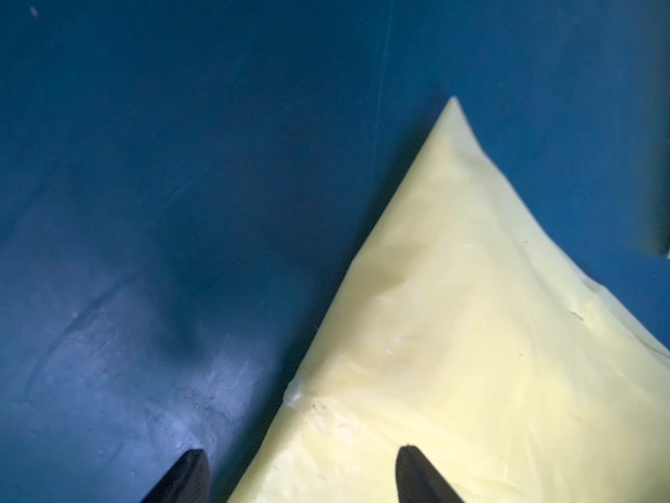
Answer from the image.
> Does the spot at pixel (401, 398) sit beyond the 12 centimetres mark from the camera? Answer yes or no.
yes
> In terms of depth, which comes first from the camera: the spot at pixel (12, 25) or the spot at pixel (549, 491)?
the spot at pixel (12, 25)
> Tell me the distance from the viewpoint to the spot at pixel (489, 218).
Approximately 15.7 centimetres.
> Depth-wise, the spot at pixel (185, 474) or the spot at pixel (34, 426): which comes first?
The spot at pixel (185, 474) is closest.
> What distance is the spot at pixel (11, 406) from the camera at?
Its depth is about 9.0 centimetres.
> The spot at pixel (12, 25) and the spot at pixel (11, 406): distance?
It's about 11.2 centimetres.
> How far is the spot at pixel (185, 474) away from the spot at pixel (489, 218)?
They're about 15.7 centimetres apart.
